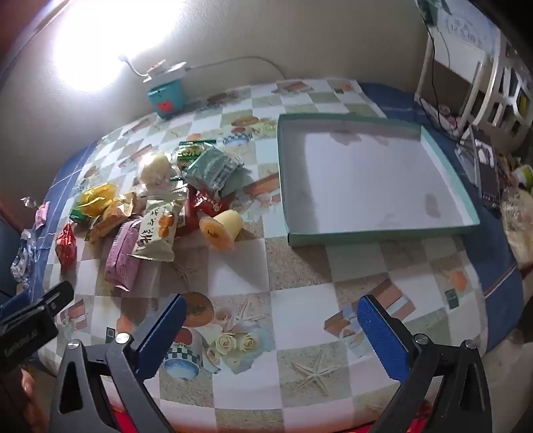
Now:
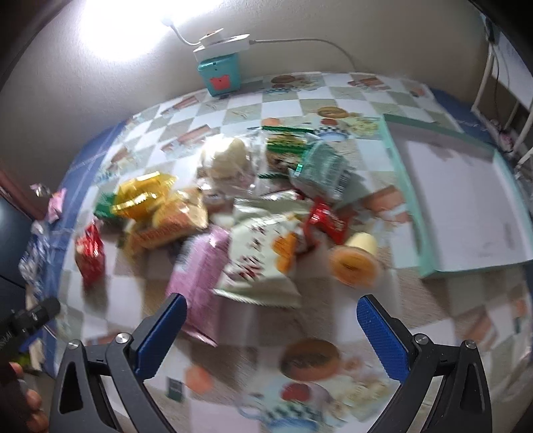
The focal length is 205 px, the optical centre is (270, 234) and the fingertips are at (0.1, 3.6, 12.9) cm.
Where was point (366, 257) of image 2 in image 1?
[217, 225]
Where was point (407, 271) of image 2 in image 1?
[278, 240]
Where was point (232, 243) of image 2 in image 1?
[141, 224]
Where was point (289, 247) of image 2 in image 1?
[167, 221]
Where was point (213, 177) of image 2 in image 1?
[144, 184]
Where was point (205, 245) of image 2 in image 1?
[128, 227]
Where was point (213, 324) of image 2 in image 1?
[128, 277]
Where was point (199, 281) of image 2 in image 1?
[121, 249]
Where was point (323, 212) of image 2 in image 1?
[203, 199]
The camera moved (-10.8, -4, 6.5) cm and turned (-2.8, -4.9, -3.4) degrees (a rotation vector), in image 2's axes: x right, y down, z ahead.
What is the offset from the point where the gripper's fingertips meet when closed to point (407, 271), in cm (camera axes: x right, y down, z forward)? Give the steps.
In image 1: (278, 240)
Lens distortion: too large to triangulate
Estimated depth ≈ 16.7 cm
Right of the camera ≈ 13.5 cm
Down from the camera ≈ 3.6 cm
From the fingertips = (right, down, depth) − fingertips = (13.5, 3.6, 16.7) − (0.1, 3.6, 12.9) = (13.4, 0.0, 3.8) cm
Between the fingers? no
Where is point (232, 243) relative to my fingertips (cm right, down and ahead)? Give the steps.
In image 1: (141, 224)
Lens distortion: too large to triangulate
Estimated depth ≈ 16.4 cm
Right of the camera = (x − centre x) × depth / focal length = (232 − 270) × 16.4 / 205 = -3.0 cm
Down from the camera = (y − centre y) × depth / focal length = (243 − 234) × 16.4 / 205 = 0.7 cm
From the fingertips = (right, down, depth) − fingertips = (-3.0, 0.7, 16.4) − (0.1, 3.6, 12.9) = (-3.1, -2.9, 3.5) cm
Between the fingers? no
